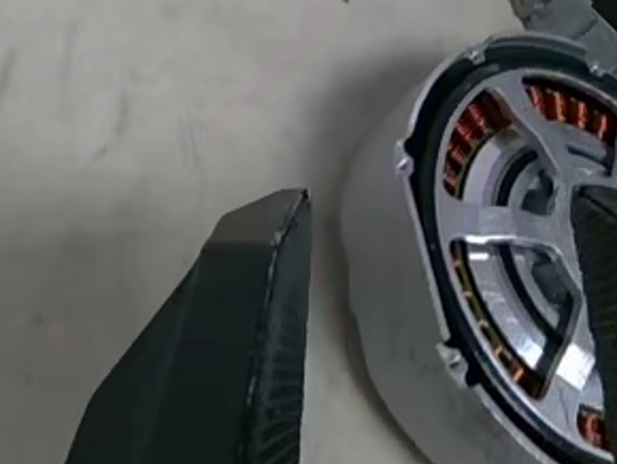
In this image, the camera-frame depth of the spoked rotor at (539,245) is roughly 0.149 meters.
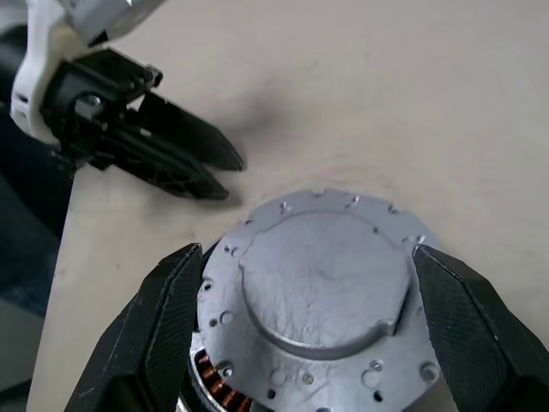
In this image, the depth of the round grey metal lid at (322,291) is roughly 0.101 meters.
